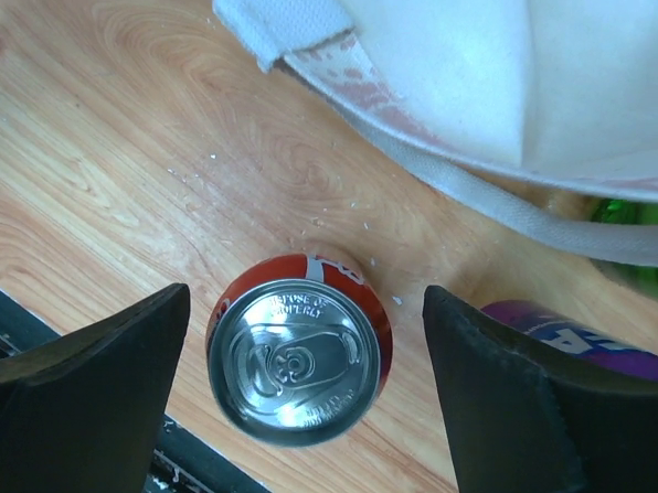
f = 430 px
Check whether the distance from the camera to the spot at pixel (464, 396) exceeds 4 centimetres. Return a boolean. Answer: true
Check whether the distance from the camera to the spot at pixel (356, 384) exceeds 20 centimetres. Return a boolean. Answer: false
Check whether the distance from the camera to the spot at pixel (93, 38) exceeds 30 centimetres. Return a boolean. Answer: false
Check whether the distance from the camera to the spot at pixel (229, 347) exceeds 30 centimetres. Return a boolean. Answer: false
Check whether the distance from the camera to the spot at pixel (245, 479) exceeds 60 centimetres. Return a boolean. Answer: false
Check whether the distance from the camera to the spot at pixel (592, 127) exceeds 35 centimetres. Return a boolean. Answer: false
